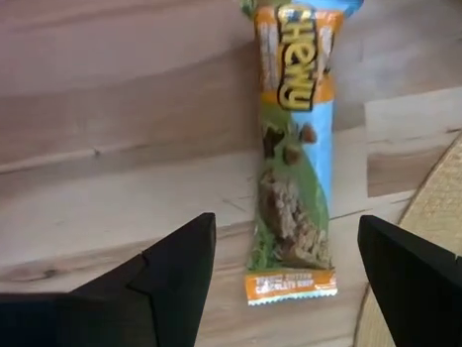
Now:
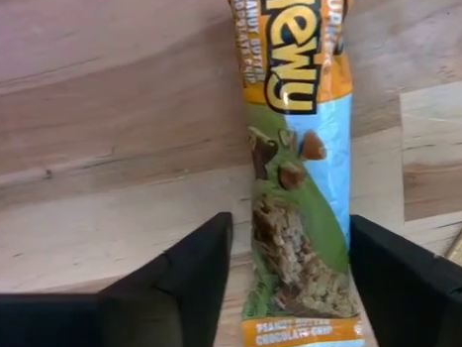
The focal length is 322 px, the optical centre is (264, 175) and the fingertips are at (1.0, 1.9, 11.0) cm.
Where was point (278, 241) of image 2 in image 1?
[280, 204]
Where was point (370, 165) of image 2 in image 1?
[344, 153]
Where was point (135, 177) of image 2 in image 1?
[165, 160]
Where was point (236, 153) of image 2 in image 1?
[246, 143]
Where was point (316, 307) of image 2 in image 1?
[304, 257]
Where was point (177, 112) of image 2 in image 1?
[202, 111]
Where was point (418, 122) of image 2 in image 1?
[378, 123]
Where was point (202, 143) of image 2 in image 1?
[219, 134]
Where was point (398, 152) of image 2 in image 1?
[364, 144]
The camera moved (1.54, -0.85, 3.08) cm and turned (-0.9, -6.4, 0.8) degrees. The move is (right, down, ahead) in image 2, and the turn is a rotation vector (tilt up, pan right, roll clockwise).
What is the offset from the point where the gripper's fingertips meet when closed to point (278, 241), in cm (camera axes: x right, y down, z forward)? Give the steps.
Match in image 1: (280, 204)
Lens distortion: small
Without the rotation = (280, 204) rotated by (0.9, 6.4, -0.8) degrees = (317, 199)
Disparity in y = 199 - 241 = -42 px
Pixels from centre = 199 - 175 = 24 px
Depth = (focal length · move down - pixels from centre · move ahead) / disparity = (322 · (-0.85) - 24 · 3.08) / (-42) = (-273.7 - 73.92) / (-42) = -347.62 / (-42) = 8.3 cm
Right of the camera = (x - centre x) · depth / focal length = (278 - 264) · 8.3 / 322 = 0.4 cm
Down from the camera = (y - centre y) · depth / focal length = (241 - 175) · 8.3 / 322 = 1.7 cm
From the fingertips = (right, down, depth) - fingertips = (0.4, 1.7, 8.3) - (1.0, 1.9, 11.0) = (-0.6, -0.2, -2.7) cm
Between the fingers? maybe
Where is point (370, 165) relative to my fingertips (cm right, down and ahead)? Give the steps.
Match in image 1: (344, 153)
Lens distortion: small
Without the rotation = (344, 153) rotated by (0.9, 6.4, -0.8) degrees = (383, 146)
Disparity in y = 146 - 165 = -19 px
Pixels from centre = 146 - 175 = -29 px
Depth = (focal length · move down - pixels from centre · move ahead) / disparity = (322 · (-0.85) - (-29) · 3.08) / (-19) = (-273.7 - (-89.32)) / (-19) = -184.38 / (-19) = 9.7 cm
Right of the camera = (x - centre x) · depth / focal length = (370 - 264) · 9.7 / 322 = 3.2 cm
Down from the camera = (y - centre y) · depth / focal length = (165 - 175) · 9.7 / 322 = -0.3 cm
From the fingertips = (right, down, depth) - fingertips = (3.2, -0.3, 9.7) - (1.0, 1.9, 11.0) = (2.2, -2.2, -1.3) cm
Between the fingers? no
